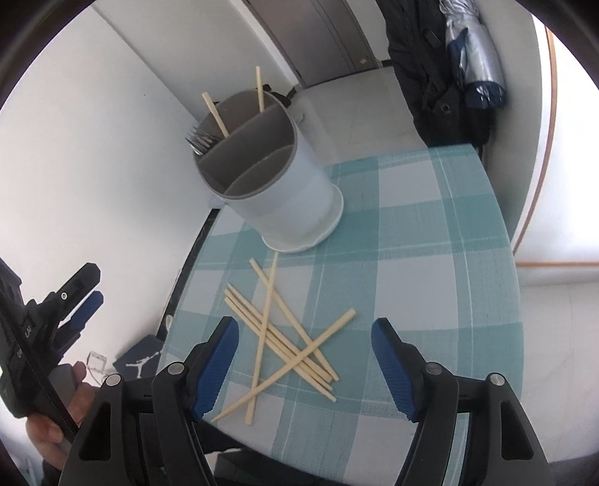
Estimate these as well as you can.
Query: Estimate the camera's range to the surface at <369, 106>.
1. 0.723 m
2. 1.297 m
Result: 2
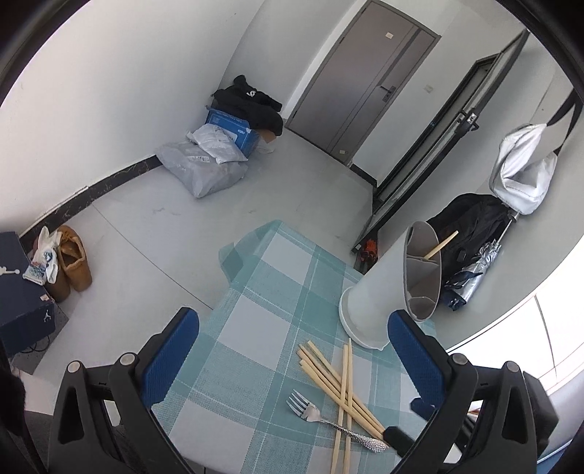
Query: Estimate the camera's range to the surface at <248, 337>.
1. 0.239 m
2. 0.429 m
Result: 1
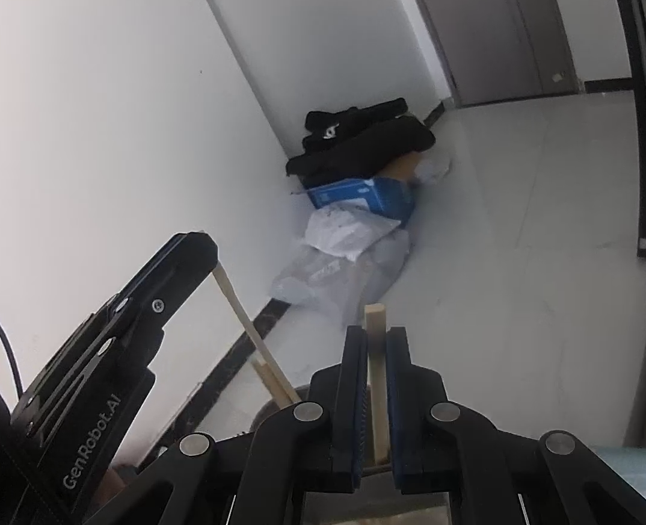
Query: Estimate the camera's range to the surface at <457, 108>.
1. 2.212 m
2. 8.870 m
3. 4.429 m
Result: 1
